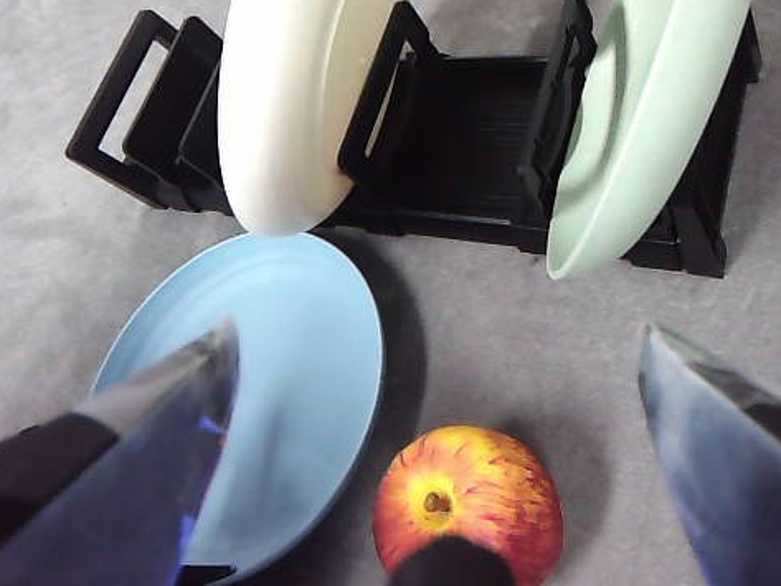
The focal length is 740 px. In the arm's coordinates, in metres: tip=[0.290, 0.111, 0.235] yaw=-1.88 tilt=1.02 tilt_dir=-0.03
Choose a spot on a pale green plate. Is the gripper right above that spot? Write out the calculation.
Pale green plate: at (676, 20)
Where the gripper would land: (660, 546)
Gap right in the image ~ 0.052 m
Gap up in the image ~ 0.103 m
Image right, in the arm's axes = (cos(yaw), sin(yaw)) = (cos(-1.88), sin(-1.88)) = (-0.304, -0.953)
Image up, in the arm's axes = (-sin(yaw), cos(yaw)) = (0.953, -0.304)
Move = gap right * image right + gap up * image up = 0.052 * (-0.304, -0.953) + 0.103 * (0.953, -0.304) = (0.082, -0.081) m
Target = tip + move = (0.290, 0.111) + (0.082, -0.081) = (0.372, 0.030) m
Distance to move = sqrt(0.082**2 + (-0.081)**2) = 0.115 m
Lined up (within 0.02 m)? 0.115 >= 0.02, so no
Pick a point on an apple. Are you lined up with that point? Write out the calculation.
Apple: at (469, 500)
Where the gripper would land: (660, 546)
Gap right in the image ~ -0.058 m
Gap up in the image ~ 0.010 m
Image right, in the arm's axes = (cos(yaw), sin(yaw)) = (cos(-1.88), sin(-1.88)) = (-0.304, -0.953)
Image up, in the arm's axes = (-sin(yaw), cos(yaw)) = (0.953, -0.304)
Move = gap right * image right + gap up * image up = -0.058 * (-0.304, -0.953) + 0.010 * (0.953, -0.304) = (0.027, 0.052) m
Target = tip + move = (0.290, 0.111) + (0.027, 0.052) = (0.317, 0.163) m
Distance to move = sqrt(0.027**2 + 0.052**2) = 0.059 m
Lined up (within 0.02 m)? 0.059 >= 0.02, so no
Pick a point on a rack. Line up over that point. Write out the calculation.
Rack: at (469, 144)
Where the gripper would land: (660, 546)
Gap right in the image ~ -0.071 m
Gap up in the image ~ 0.217 m
Image right, in the arm's axes = (cos(yaw), sin(yaw)) = (cos(-1.88), sin(-1.88)) = (-0.304, -0.953)
Image up, in the arm's axes = (-sin(yaw), cos(yaw)) = (0.953, -0.304)
Move = gap right * image right + gap up * image up = -0.071 * (-0.304, -0.953) + 0.217 * (0.953, -0.304) = (0.228, 0.002) m
Target = tip + move = (0.290, 0.111) + (0.228, 0.002) = (0.518, 0.113) m
Distance to move = sqrt(0.228**2 + 0.002**2) = 0.228 m
Lined up before moving (within 0.02 m)? 0.228 >= 0.02, so no
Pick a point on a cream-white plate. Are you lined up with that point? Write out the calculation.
Cream-white plate: at (312, 32)
Where the gripper would land: (660, 546)
Gap right in the image ~ -0.084 m
Gap up in the image ~ 0.174 m
Image right, in the arm's axes = (cos(yaw), sin(yaw)) = (cos(-1.88), sin(-1.88)) = (-0.304, -0.953)
Image up, in the arm's axes = (-sin(yaw), cos(yaw)) = (0.953, -0.304)
Move = gap right * image right + gap up * image up = -0.084 * (-0.304, -0.953) + 0.174 * (0.953, -0.304) = (0.191, 0.027) m
Target = tip + move = (0.290, 0.111) + (0.191, 0.027) = (0.481, 0.138) m
Distance to move = sqrt(0.191**2 + 0.027**2) = 0.193 m
Lined up (within 0.02 m)? 0.193 >= 0.02, so no
